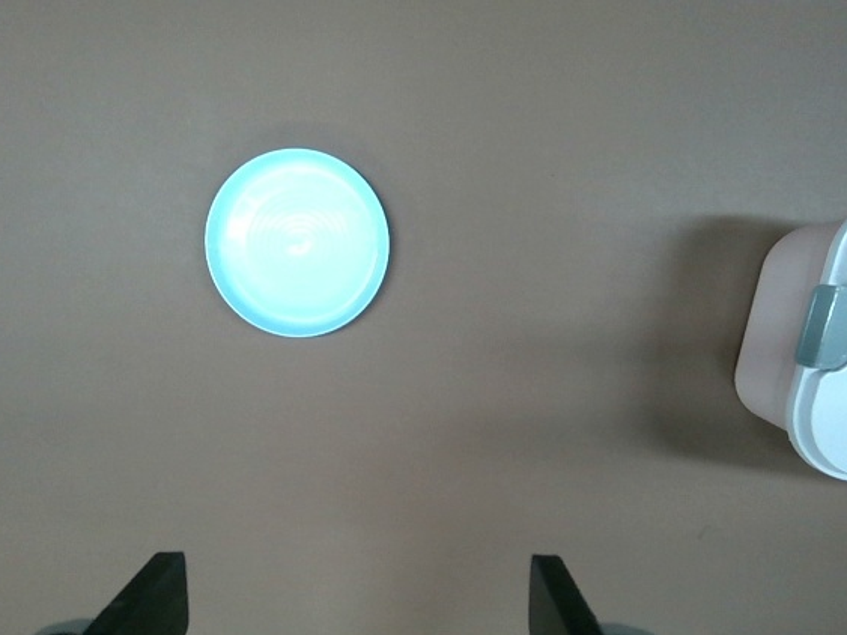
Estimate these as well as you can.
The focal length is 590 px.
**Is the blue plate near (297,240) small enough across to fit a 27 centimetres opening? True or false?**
true

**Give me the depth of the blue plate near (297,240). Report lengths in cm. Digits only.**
59.1

